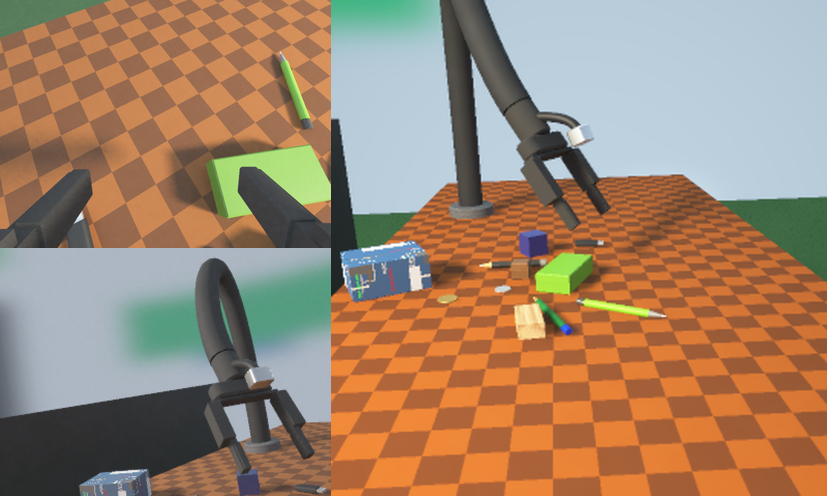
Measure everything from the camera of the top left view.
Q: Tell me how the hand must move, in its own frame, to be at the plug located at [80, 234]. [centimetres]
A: left by 6.9, down by 6.3, forward by 2.4
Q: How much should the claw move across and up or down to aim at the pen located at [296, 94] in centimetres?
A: right by 15.3, up by 4.6
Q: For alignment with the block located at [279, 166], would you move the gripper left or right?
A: right
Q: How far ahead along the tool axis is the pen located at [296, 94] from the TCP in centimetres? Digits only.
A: 10.4
